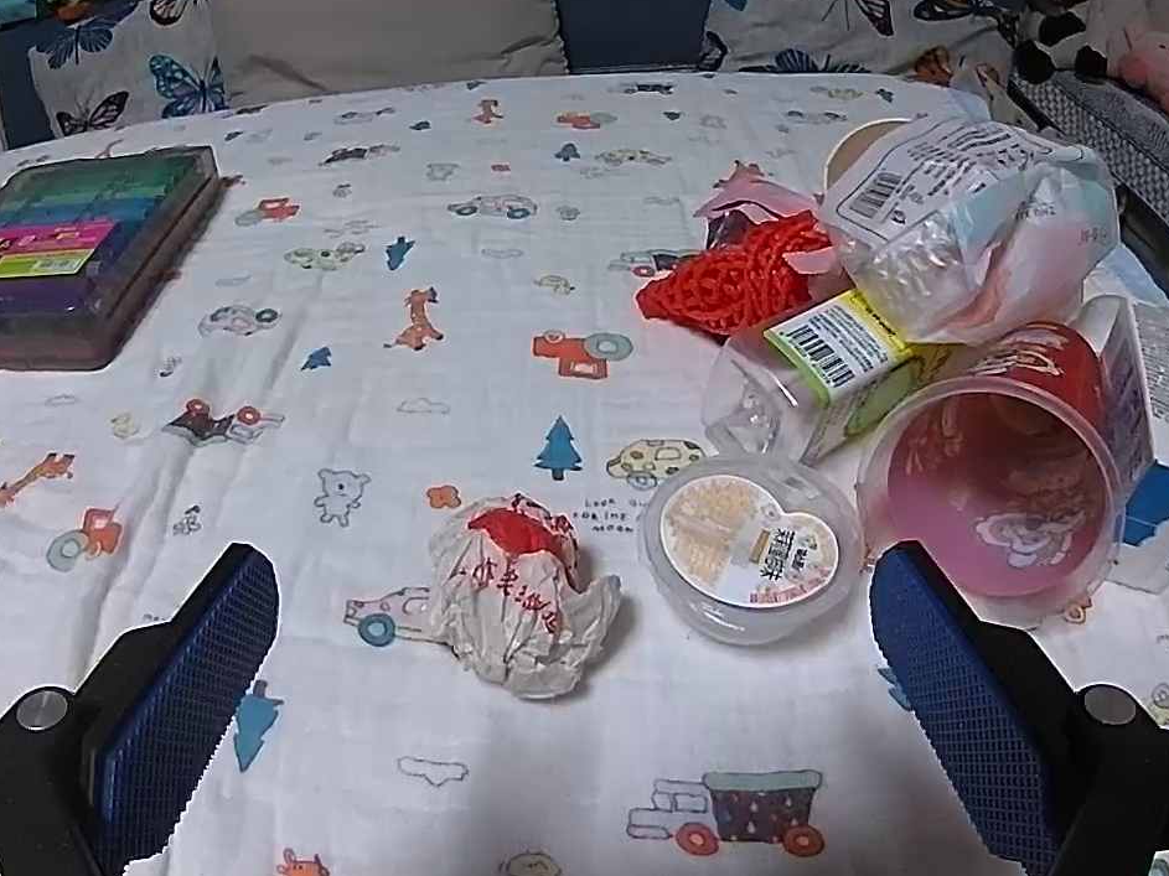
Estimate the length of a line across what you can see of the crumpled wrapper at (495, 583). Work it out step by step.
Physical size ≈ 5.5 cm
Edges: (433, 554), (605, 637)
Size in the image = √((605 − 433)² + (637 − 554)²) = 191 px
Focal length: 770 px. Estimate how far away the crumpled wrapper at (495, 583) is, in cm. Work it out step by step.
Distance from the camera = focal length × physical size ÷ size in the image = 770 × 5.5 ÷ 191 = 22.2 cm
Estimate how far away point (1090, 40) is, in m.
1.06
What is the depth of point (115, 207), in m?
0.42
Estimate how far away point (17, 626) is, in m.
0.22
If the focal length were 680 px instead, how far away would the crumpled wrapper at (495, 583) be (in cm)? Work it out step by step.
Distance from the camera = focal length × physical size ÷ size in the image = 680 × 5.5 ÷ 191 = 19.6 cm
